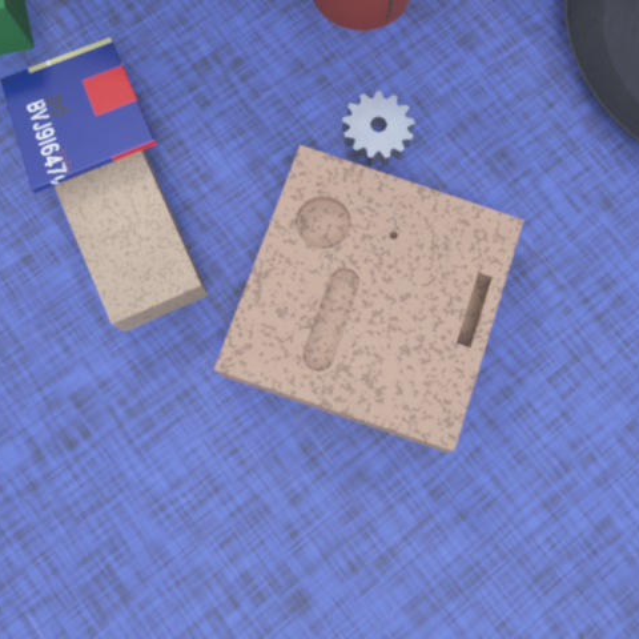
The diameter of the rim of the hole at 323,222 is 1 inch.
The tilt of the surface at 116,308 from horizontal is 0 degrees.
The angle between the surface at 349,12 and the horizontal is 85 degrees.
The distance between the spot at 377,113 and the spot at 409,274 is 4 inches.
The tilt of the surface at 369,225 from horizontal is 0 degrees.
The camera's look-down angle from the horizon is 79 degrees.
